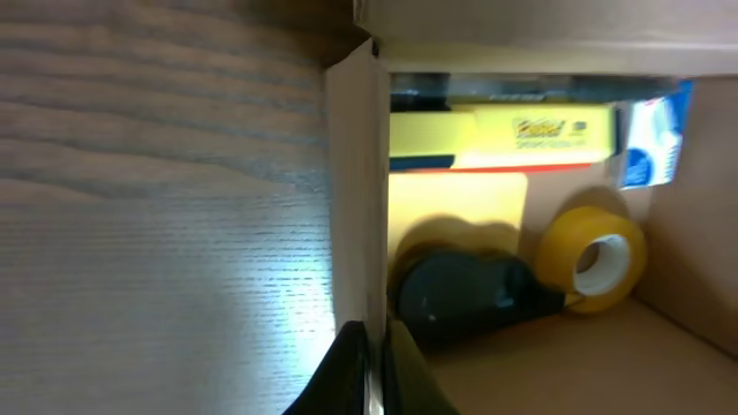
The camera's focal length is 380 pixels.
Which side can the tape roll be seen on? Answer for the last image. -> Right
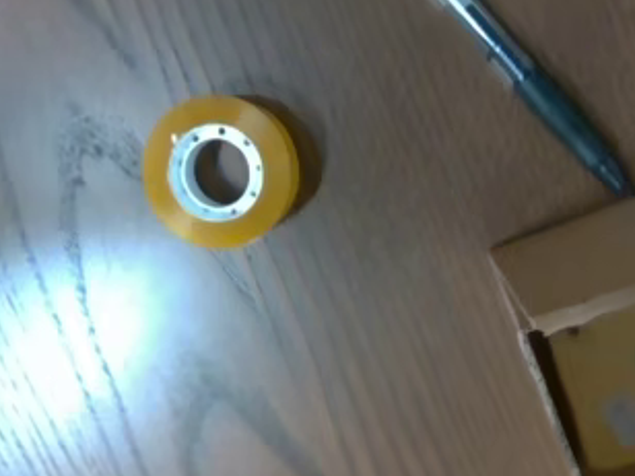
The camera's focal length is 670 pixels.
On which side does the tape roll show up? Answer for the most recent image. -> Left
